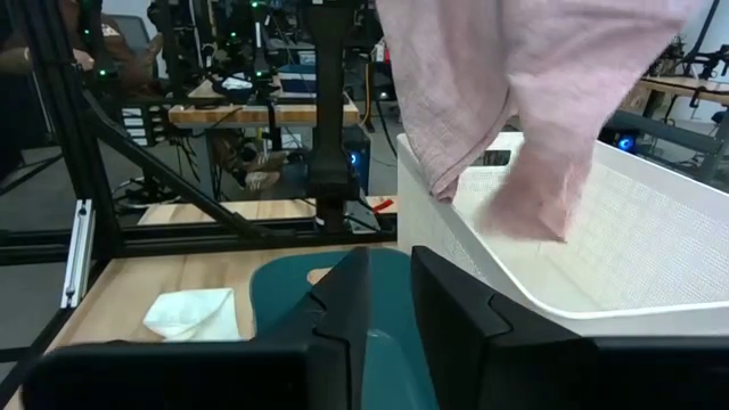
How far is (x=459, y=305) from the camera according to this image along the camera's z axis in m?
0.070

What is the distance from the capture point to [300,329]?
2.40 inches

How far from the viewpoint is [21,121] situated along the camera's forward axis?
3068 millimetres

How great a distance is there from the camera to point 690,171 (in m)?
2.759

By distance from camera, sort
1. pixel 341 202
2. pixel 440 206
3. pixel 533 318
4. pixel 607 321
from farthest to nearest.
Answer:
1. pixel 341 202
2. pixel 440 206
3. pixel 607 321
4. pixel 533 318

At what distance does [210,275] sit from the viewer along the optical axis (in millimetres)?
568

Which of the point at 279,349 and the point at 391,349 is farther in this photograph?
the point at 391,349

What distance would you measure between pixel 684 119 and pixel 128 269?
3.756 m

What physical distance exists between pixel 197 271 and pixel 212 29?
167.5 cm

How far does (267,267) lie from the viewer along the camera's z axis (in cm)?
40.0

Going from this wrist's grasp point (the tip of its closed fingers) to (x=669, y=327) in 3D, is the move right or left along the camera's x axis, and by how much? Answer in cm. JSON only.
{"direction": "right", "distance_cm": 17.3}

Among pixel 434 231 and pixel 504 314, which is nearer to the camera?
pixel 504 314

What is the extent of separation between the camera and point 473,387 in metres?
0.065

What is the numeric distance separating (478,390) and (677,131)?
3608 millimetres

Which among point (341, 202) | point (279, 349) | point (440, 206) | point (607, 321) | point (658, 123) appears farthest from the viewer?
point (658, 123)

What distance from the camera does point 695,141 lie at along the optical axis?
2665mm

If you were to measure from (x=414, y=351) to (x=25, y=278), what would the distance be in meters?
0.571

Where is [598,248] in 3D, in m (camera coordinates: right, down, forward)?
(0.330, 0.062, 0.516)

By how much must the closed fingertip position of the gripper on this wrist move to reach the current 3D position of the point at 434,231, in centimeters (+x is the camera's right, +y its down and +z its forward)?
(6.3, 1.0, 27.3)

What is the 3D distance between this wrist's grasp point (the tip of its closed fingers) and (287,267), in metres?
0.327

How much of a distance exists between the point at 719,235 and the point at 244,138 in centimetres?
240.7

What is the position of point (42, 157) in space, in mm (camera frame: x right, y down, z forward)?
(-2795, -406, 3214)

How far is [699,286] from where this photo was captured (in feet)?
1.273

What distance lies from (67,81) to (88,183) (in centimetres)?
14.2

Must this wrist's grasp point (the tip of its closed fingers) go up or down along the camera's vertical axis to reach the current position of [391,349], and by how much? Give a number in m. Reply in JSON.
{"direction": "down", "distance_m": 0.156}

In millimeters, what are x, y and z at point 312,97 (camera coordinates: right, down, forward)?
(-232, -499, 1734)

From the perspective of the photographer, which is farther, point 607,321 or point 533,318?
point 607,321
